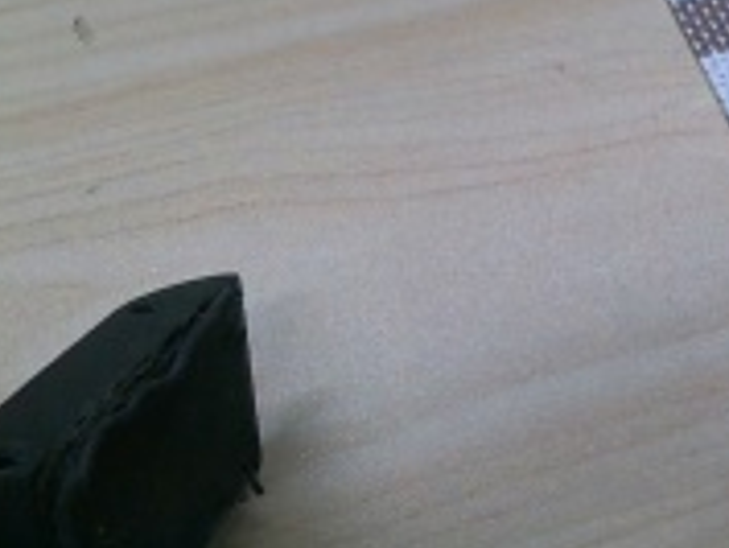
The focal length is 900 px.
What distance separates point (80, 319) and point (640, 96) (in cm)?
7.8

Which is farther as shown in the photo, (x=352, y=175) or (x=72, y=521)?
(x=352, y=175)

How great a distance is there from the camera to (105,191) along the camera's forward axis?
12.7 centimetres

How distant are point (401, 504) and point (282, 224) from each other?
1.60 inches

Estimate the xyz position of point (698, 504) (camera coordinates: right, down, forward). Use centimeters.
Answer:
(3.7, 2.6, 9.3)

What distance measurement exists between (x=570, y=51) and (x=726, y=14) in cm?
2.4

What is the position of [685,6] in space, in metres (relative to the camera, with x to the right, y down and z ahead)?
(0.047, -0.040, 0.126)

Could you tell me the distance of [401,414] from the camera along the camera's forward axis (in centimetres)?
10.5

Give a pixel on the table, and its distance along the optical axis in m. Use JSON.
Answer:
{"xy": [187, 39], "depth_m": 0.138}

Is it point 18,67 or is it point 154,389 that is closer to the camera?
point 154,389

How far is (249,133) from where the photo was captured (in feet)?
0.421

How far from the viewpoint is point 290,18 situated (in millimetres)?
137

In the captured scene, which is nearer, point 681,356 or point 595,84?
point 681,356

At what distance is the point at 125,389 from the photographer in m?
0.074

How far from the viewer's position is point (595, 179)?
115 millimetres

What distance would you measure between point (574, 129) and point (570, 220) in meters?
0.015

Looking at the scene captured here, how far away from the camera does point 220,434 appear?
8.7cm

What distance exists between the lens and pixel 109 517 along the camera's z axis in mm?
69
